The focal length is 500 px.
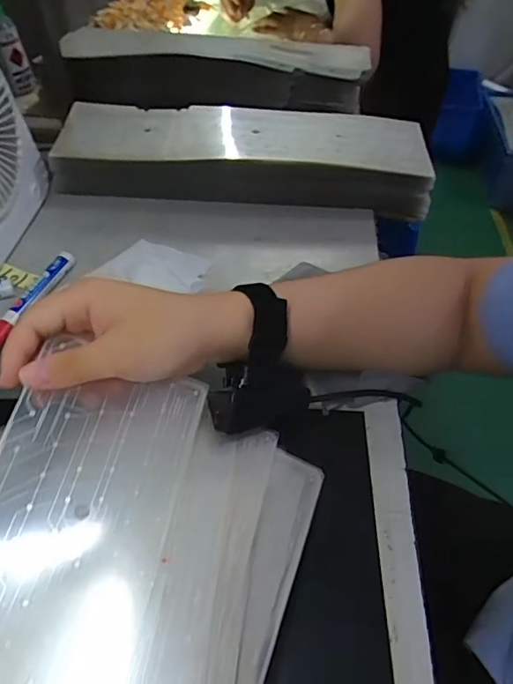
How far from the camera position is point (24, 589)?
26.9 cm

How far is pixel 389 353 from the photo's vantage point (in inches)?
15.71

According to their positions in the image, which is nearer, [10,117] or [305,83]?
[10,117]

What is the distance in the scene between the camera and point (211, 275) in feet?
1.671

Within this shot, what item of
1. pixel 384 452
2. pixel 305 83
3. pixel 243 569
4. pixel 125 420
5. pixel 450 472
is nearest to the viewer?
pixel 243 569

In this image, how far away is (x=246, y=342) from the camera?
33.7cm

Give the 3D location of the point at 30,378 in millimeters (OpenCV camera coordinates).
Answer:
(-134, 22, 295)

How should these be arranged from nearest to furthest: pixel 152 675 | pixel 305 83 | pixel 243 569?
pixel 152 675, pixel 243 569, pixel 305 83

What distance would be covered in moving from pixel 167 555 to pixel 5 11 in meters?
0.796

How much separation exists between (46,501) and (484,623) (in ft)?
1.332

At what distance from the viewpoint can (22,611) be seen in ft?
0.862

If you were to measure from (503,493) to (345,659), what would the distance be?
1.713 ft

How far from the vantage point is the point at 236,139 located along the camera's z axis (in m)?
0.568

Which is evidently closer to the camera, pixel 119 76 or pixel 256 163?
pixel 256 163

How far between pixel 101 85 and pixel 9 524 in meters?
0.620

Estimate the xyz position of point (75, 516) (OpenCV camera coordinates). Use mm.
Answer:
(-107, 103, 295)

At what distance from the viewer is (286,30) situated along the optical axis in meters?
1.036

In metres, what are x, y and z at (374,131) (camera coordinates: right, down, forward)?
(0.140, -0.251, 0.595)

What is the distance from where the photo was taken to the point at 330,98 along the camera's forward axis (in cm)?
68.5

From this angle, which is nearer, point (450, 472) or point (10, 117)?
point (10, 117)

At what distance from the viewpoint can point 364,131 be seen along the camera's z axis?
1.933ft

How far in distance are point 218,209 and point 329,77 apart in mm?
244

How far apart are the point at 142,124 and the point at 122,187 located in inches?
3.24
